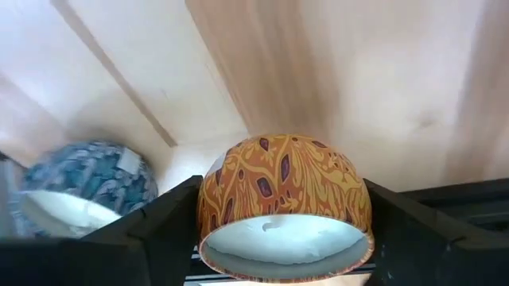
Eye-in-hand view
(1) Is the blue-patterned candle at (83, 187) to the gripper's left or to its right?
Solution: left
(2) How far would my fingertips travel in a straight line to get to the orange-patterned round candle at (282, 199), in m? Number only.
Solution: 0.042
